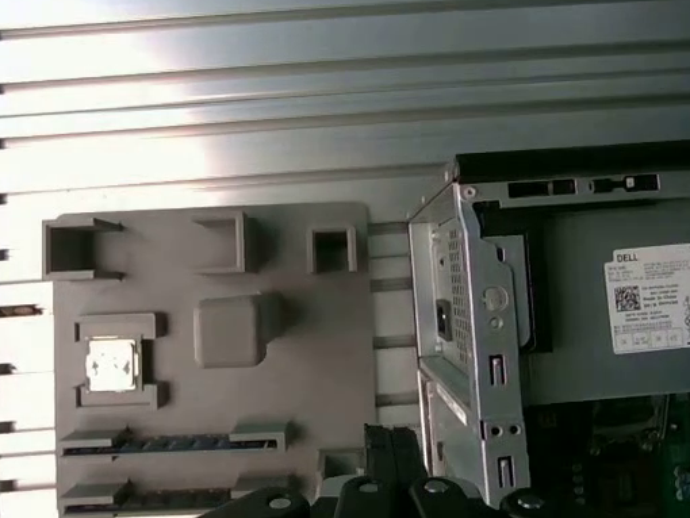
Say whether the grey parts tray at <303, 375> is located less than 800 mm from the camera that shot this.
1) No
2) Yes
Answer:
2
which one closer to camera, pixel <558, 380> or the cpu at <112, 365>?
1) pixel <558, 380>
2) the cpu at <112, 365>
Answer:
1
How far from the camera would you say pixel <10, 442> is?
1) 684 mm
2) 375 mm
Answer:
2
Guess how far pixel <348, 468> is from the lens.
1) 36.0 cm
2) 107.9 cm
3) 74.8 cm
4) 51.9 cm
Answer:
1
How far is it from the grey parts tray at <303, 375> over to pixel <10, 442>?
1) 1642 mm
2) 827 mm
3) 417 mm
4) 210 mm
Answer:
4
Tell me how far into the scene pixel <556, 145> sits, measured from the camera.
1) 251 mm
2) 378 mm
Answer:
2
